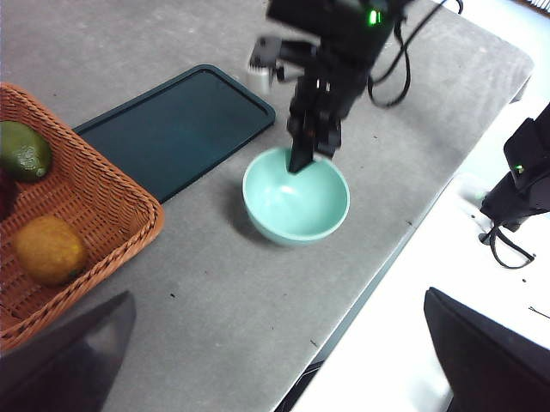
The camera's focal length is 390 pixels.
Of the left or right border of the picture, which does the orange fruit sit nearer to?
left
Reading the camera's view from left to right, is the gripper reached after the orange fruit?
yes
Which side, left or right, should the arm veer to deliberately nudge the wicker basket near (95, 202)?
left
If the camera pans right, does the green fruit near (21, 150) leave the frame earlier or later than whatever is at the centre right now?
earlier
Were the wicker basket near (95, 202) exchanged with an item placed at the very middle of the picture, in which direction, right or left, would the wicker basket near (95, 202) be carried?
right
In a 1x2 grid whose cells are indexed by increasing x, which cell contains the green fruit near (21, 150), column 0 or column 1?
column 0
